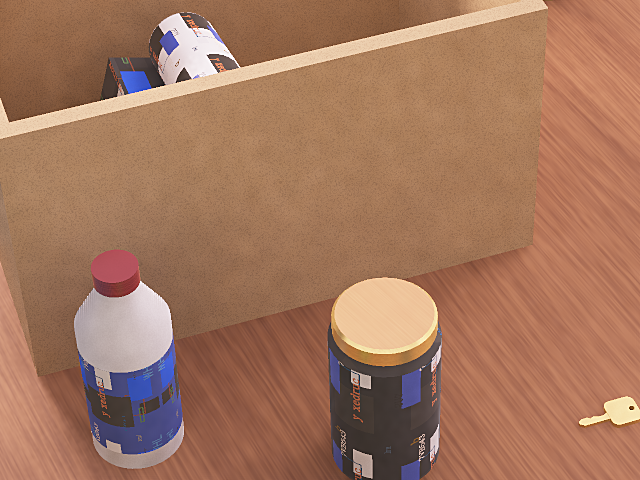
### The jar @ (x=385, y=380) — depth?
1.20m

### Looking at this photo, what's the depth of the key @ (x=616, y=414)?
1.31m

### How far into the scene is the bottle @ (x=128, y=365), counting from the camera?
1.23m

